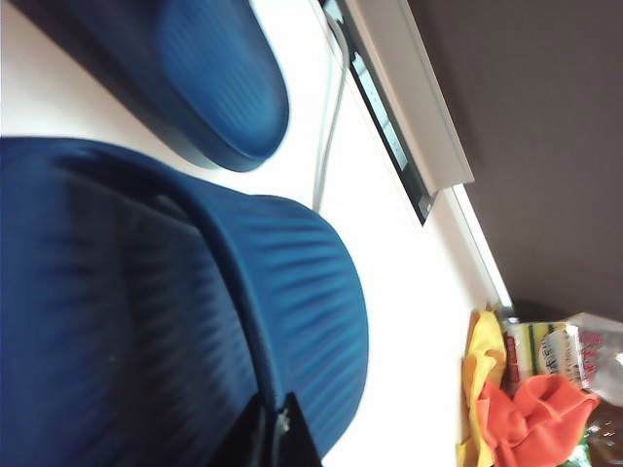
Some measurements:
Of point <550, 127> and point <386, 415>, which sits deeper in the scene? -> point <550, 127>
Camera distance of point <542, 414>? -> 63.9 cm
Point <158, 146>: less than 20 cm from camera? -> no
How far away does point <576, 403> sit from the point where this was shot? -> 63.7 cm
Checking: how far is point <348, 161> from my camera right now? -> 48.8 cm
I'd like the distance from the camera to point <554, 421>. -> 63.3 cm
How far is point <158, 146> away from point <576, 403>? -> 66.0 cm
